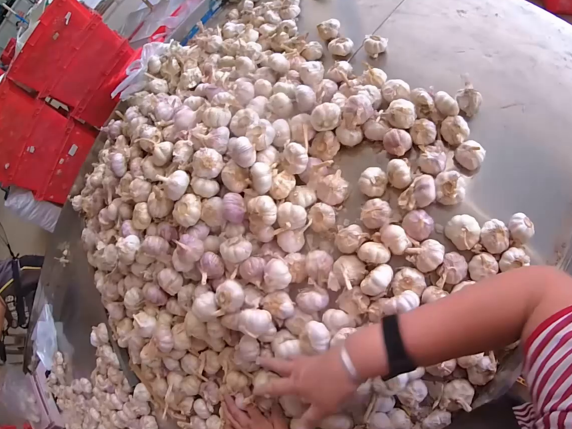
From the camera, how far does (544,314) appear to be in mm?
191

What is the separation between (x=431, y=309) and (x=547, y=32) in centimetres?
70.8

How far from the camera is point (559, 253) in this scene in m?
0.372

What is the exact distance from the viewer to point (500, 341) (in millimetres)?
226

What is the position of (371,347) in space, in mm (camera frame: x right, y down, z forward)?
(84, 137, 286)

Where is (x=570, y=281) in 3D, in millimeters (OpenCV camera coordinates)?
(263, 67, 191)

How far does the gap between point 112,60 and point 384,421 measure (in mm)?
2121

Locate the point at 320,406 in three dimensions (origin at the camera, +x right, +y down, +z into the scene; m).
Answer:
(0.031, 0.211, 0.289)

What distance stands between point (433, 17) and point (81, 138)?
7.192 ft

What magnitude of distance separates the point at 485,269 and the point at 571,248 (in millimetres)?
186

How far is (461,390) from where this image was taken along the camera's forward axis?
1.199 ft

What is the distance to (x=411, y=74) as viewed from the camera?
0.553m

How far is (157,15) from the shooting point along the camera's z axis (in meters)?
1.904

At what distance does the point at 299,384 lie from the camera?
32.2 cm

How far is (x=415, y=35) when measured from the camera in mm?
561

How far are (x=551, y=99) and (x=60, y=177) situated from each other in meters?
2.543

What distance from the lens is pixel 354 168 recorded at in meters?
0.572
